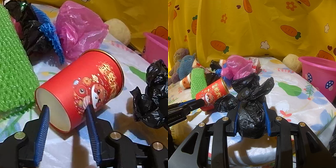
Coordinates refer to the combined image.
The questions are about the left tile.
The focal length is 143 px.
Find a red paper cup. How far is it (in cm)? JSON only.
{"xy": [86, 86], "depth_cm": 12.9}
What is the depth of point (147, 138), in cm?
15.9
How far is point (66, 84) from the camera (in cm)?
12.5
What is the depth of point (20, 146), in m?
0.071
